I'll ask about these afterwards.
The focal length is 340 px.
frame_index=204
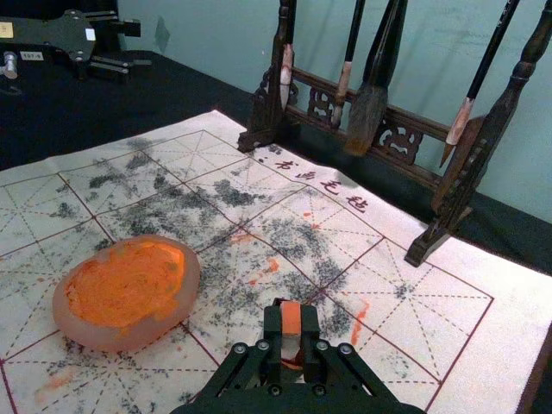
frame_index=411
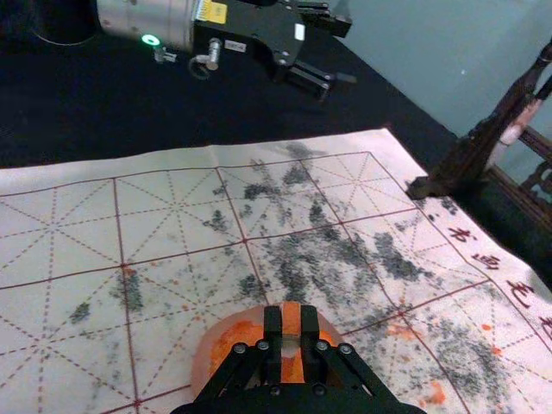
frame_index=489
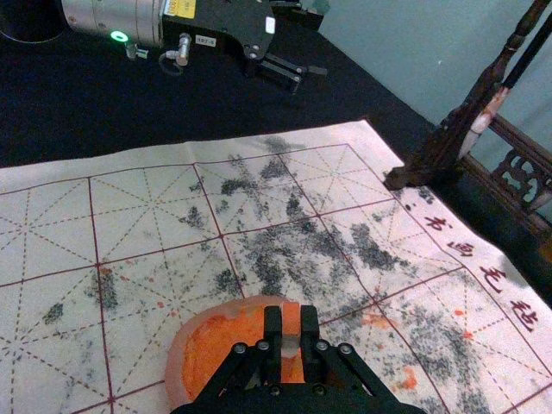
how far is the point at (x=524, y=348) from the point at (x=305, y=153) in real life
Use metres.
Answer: 0.274 m
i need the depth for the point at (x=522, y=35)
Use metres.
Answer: 0.279 m
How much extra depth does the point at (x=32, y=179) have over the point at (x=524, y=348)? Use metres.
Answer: 0.048 m
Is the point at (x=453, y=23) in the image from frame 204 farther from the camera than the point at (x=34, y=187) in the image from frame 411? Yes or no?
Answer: yes
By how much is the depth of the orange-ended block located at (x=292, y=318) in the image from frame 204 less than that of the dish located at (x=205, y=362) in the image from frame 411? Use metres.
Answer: 0.047 m
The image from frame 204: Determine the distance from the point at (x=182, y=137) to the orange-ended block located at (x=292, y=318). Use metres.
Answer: 0.368 m
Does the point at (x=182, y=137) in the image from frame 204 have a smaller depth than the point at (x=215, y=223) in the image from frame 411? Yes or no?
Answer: no
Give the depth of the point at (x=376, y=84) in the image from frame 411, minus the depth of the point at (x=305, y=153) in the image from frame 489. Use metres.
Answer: 0.173 m
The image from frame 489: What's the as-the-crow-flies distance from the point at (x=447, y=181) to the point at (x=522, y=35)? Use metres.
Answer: 0.164 m
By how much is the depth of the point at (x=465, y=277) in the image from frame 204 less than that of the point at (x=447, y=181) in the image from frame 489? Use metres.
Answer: 0.109 m
